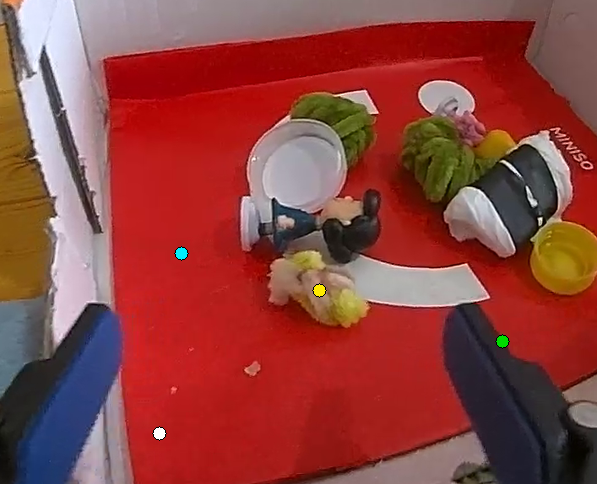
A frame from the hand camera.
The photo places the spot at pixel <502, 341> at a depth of 93 millimetres.
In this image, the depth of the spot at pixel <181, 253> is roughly 199 millimetres.
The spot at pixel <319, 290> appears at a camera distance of 172 millimetres.
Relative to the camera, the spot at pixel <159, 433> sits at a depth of 150 millimetres.
